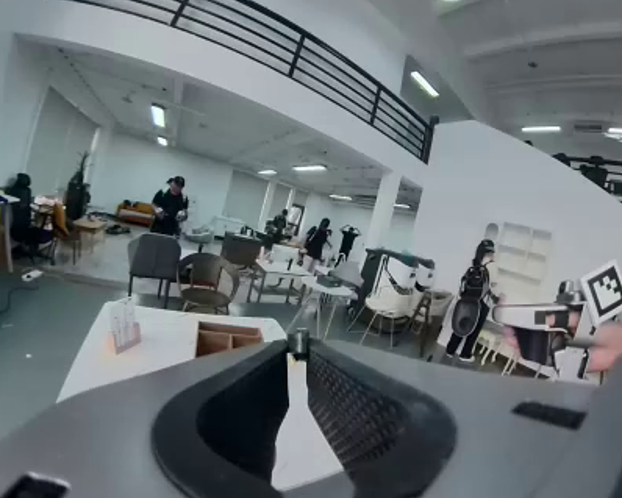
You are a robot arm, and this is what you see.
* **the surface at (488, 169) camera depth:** 321 cm
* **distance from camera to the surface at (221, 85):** 203 cm
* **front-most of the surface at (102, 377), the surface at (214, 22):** The surface at (102, 377)
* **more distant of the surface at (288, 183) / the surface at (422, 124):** The surface at (288, 183)
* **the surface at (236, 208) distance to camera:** 559 cm
